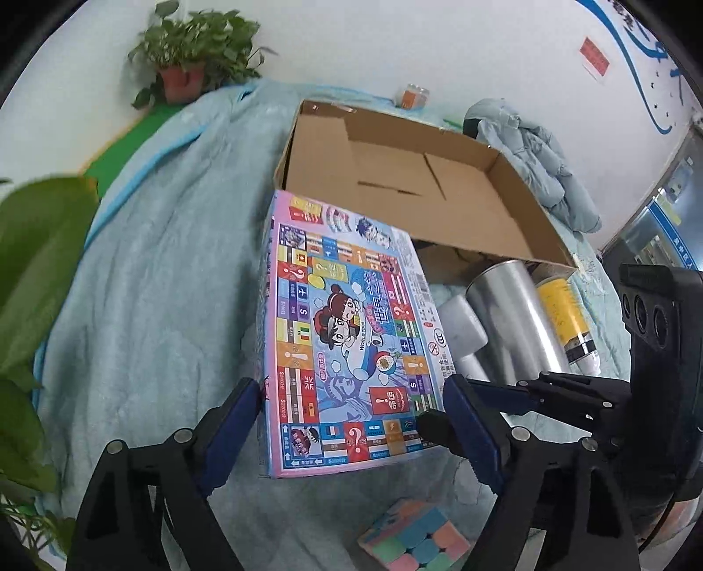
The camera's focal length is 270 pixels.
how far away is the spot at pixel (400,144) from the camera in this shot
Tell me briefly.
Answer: That's 0.556 meters.
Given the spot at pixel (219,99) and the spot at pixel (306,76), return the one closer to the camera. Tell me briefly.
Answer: The spot at pixel (219,99), I think.
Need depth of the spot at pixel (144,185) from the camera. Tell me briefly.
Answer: The spot at pixel (144,185) sits about 0.326 meters away.
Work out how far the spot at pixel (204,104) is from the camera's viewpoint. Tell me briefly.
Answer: Its depth is about 0.490 meters.
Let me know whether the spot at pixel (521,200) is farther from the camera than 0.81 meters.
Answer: Nope
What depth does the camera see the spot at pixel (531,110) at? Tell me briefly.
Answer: About 0.851 meters.
